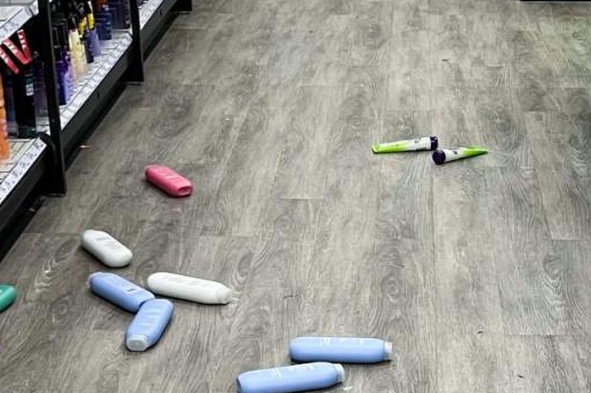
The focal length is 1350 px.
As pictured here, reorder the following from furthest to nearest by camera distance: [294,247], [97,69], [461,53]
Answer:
[461,53], [97,69], [294,247]

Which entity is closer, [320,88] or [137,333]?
[137,333]

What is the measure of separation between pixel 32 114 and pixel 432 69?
2.33 metres

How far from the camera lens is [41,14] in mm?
4687

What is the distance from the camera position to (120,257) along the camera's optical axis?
4204mm

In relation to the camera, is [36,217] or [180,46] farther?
[180,46]

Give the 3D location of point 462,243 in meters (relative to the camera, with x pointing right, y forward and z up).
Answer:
(0.54, 4.34, -0.15)

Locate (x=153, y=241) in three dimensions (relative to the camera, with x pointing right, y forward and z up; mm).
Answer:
(-458, 4399, -147)

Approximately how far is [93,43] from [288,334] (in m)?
2.30

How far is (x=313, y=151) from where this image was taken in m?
5.25

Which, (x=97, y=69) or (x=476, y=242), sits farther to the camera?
(x=97, y=69)

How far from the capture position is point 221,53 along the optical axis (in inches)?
265

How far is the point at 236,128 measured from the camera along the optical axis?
5.56 meters

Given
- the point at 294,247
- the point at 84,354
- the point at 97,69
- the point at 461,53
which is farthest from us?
the point at 461,53

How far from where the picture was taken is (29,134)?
4.68 metres

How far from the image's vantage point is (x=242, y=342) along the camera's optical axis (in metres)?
3.69

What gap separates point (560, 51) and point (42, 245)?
3198mm

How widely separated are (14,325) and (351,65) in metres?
3.00

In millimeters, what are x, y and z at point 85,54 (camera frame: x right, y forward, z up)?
(-842, 5513, 568)

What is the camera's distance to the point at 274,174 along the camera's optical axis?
5005 mm

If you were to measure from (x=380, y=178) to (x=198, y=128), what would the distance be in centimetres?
97

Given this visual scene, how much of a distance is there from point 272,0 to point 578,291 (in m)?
4.23

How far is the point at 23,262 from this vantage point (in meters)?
4.27
